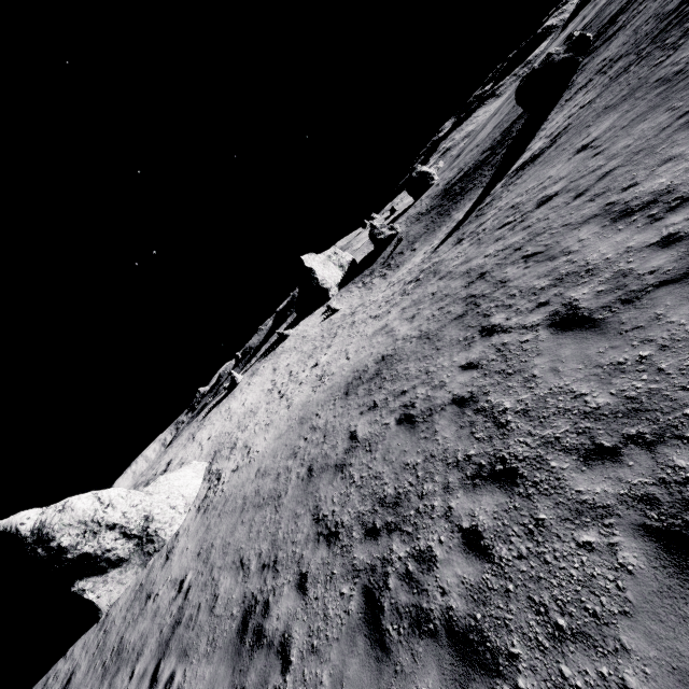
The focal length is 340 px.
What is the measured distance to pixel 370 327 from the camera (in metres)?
21.0

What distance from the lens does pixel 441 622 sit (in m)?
4.29

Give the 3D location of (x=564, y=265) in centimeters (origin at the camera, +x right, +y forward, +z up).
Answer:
(504, 788, 181)

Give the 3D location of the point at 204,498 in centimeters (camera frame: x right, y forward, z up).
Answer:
(-712, 1745, -783)

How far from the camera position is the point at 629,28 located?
21422 mm

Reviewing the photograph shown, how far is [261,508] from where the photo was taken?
458 inches

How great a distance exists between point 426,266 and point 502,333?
1648 cm

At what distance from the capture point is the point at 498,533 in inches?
178

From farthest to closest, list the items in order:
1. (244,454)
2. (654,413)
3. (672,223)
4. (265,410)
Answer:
1. (265,410)
2. (244,454)
3. (672,223)
4. (654,413)

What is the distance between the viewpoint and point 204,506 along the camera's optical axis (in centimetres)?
1648

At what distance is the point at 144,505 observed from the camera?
656 inches

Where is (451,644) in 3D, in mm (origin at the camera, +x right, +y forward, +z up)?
(1253, 4031, -3508)

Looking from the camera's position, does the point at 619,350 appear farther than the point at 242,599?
No

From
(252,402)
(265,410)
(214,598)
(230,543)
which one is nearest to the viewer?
(214,598)

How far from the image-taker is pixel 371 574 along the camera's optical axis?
18.9 ft

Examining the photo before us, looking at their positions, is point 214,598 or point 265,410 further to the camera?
point 265,410

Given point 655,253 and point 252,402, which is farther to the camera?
point 252,402

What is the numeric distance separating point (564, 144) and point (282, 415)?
762 inches

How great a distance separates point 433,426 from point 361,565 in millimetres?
2994

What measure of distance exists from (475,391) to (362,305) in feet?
95.2

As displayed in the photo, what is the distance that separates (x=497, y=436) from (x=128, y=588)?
17825 millimetres

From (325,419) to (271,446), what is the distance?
14.2 feet

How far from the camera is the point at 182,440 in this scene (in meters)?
36.6
